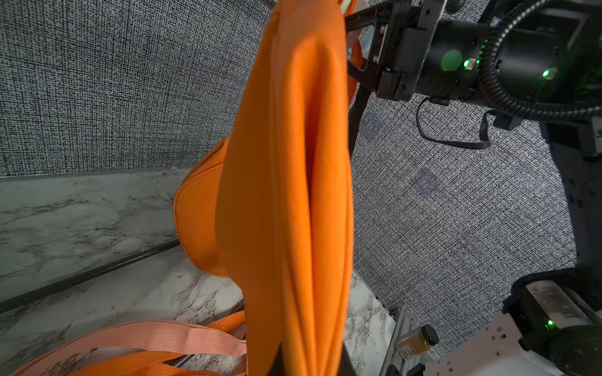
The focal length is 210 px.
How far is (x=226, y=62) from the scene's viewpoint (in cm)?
51.5

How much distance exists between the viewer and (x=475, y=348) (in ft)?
0.980

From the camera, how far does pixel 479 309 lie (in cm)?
58.1

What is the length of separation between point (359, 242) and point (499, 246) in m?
0.371

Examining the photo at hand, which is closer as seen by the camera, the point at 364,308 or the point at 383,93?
the point at 383,93

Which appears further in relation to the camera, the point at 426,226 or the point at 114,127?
the point at 426,226

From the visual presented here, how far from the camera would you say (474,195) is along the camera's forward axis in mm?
545

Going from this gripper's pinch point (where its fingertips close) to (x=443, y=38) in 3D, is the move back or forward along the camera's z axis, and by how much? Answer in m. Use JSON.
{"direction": "forward", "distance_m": 0.065}

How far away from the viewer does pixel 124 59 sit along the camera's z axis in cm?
38.9

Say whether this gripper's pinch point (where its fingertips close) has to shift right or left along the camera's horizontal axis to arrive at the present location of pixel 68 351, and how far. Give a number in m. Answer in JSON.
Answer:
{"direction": "left", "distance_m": 0.305}

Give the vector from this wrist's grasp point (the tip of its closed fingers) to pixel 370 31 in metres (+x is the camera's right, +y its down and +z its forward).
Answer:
(0.057, -0.189, 0.098)

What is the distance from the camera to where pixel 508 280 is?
21.06 inches

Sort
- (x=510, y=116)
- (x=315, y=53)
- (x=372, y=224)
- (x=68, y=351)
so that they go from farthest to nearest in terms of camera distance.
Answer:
(x=372, y=224), (x=68, y=351), (x=510, y=116), (x=315, y=53)

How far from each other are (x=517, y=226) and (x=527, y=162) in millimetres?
144

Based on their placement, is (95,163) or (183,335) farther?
(95,163)

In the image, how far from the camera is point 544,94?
159 millimetres

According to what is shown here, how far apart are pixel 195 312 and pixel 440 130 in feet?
2.250

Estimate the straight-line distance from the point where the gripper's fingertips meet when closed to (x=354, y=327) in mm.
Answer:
543

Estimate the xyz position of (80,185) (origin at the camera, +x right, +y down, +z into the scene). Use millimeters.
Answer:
(-446, -12, 411)

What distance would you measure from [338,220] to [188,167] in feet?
2.107

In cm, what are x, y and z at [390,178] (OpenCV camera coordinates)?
(25.5, -4.0, 65.0)

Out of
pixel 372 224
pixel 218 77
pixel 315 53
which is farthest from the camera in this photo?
pixel 372 224

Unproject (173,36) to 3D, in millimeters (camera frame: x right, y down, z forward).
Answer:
(-264, -287, 413)

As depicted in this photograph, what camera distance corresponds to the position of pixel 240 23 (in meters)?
0.477

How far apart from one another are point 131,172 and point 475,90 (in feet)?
2.104

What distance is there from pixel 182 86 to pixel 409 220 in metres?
0.695

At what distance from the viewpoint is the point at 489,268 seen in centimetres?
55.2
